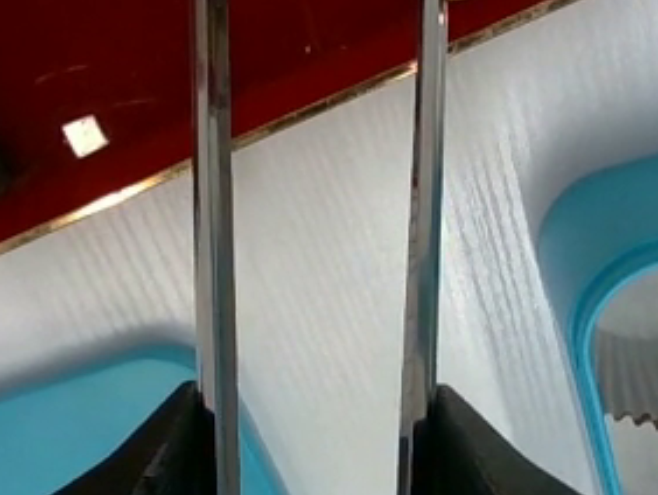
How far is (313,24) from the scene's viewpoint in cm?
23.1

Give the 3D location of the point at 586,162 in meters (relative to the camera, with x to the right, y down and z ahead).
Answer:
(0.067, -0.022, 0.241)

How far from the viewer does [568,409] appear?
0.268 metres

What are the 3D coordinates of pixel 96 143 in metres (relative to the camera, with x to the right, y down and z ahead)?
(-0.062, -0.028, 0.247)

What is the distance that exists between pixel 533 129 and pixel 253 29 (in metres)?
0.076

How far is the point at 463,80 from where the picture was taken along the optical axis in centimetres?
23.5

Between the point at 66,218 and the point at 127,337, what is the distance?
0.050 m

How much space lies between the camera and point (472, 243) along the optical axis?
251 millimetres

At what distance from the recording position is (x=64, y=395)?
0.913 feet

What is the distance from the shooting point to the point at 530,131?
0.782 feet

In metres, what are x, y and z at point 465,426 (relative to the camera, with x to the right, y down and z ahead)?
(0.019, 0.025, 0.127)

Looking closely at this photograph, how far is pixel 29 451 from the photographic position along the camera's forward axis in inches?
11.30

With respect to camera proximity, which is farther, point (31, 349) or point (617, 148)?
point (31, 349)

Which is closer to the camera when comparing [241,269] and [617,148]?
[617,148]

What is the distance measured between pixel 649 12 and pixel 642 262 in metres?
0.071

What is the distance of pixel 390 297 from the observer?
0.259 m

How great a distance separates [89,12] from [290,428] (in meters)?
0.131

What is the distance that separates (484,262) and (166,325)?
0.093m

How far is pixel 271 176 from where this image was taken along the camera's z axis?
0.248 metres
